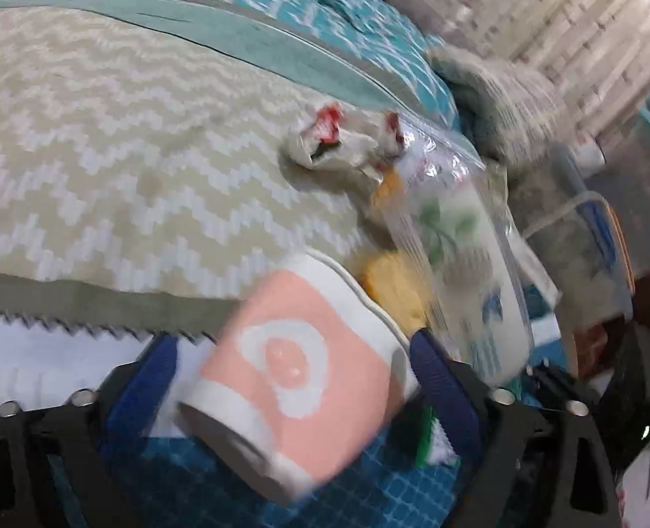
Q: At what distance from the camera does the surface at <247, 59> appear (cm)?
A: 28 cm.
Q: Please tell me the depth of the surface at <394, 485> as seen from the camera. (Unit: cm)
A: 15 cm.
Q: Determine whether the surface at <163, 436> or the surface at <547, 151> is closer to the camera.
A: The surface at <163, 436>.
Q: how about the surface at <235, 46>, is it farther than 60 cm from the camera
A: No.
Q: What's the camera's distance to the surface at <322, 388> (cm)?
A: 11 cm.
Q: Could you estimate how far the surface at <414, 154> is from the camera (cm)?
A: 21 cm.
